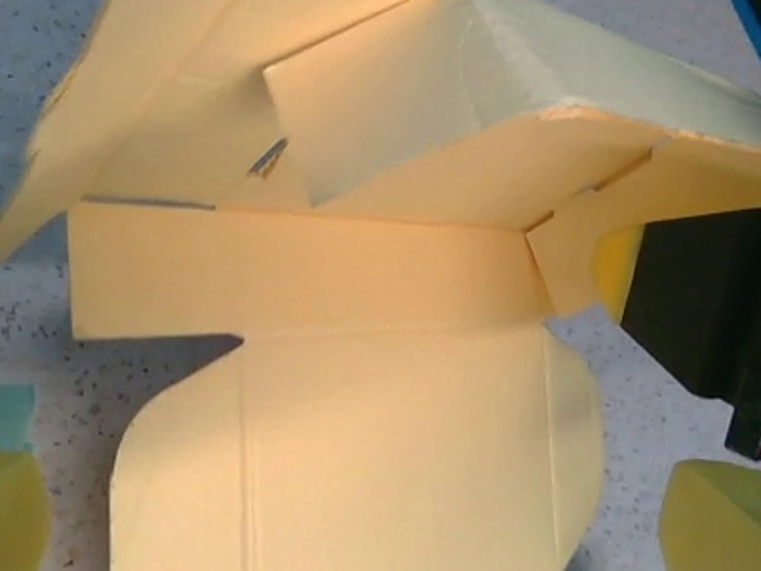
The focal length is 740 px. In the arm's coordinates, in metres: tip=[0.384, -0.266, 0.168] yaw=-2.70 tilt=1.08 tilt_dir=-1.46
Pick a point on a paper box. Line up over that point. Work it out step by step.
Paper box: pixel (362, 415)
Going straight down, the gripper lands at: (102, 561)
Gap right in the image ≈ 0.073 m
Gap up in the image ≈ 0.046 m
Image right, in the arm's axes = (cos(yaw), sin(yaw)) = (cos(-2.70), sin(-2.70)) = (-0.904, -0.427)
Image up, in the arm's axes = (-sin(yaw), cos(yaw)) = (0.427, -0.904)
Move = gap right · image right + gap up · image up = 0.073 · (-0.904, -0.427) + 0.046 · (0.427, -0.904) = (-0.046, -0.073) m
Goal = tip + move = (0.384, -0.266) + (-0.046, -0.073) = (0.338, -0.339) m
Distance to move = √((-0.046)² + (-0.073)²) = 0.086 m
Already lined up (within 0.02 m)? 0.086 ≥ 0.02, so no
